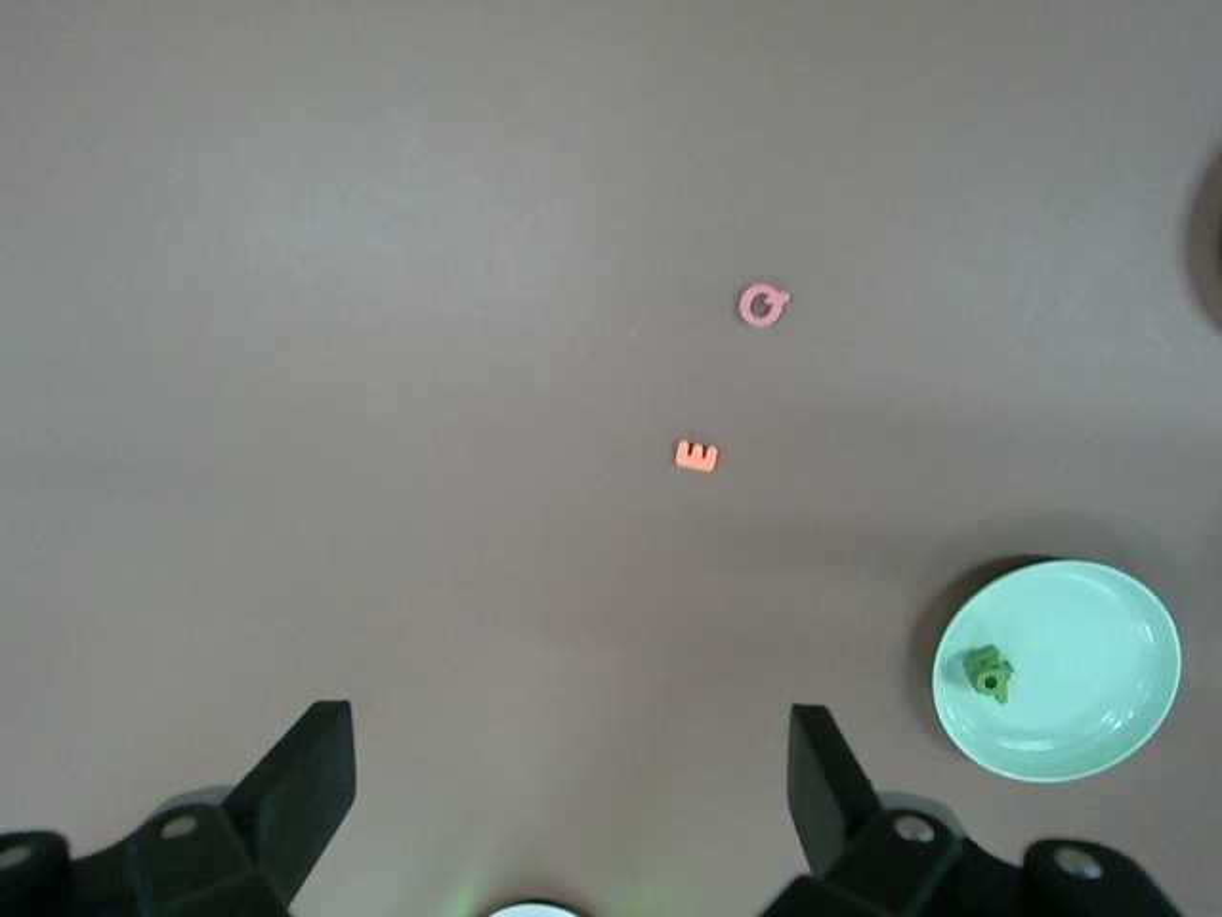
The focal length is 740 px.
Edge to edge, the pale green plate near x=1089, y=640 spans 19.5 cm.
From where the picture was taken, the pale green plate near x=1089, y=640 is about 62.3 cm away.
